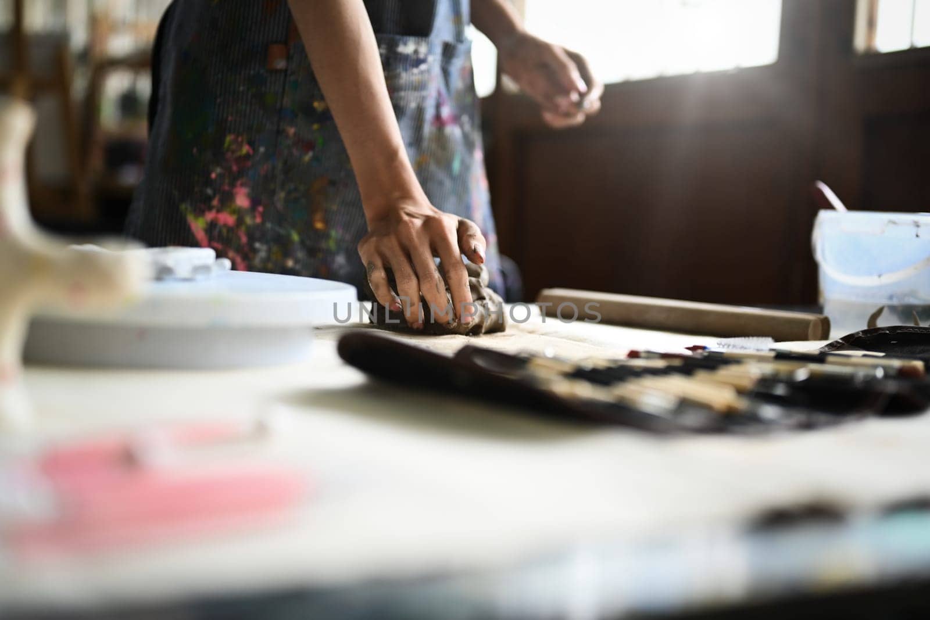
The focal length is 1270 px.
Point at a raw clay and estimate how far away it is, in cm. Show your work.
Pixel: (481, 314)
Endpoints: (372, 320), (503, 304)
Apparent span = sqrt((503 - 372)^2 + (320 - 304)^2) = 132 px
True span: about 14.2 cm
Distance from the camera = focal length * true span / apparent span = 1270 * 14.2 / 132 = 136.6 cm
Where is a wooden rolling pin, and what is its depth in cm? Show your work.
Pixel: (683, 316)
Endpoints: (539, 302), (829, 330)
Apparent span = sqrt((829 - 539)^2 + (330 - 302)^2) = 291 px
True span: about 33.4 cm
Distance from the camera = focal length * true span / apparent span = 1270 * 33.4 / 291 = 145.8 cm
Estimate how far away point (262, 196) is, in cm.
167.0
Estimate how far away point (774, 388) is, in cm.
97.4
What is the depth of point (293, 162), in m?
1.669
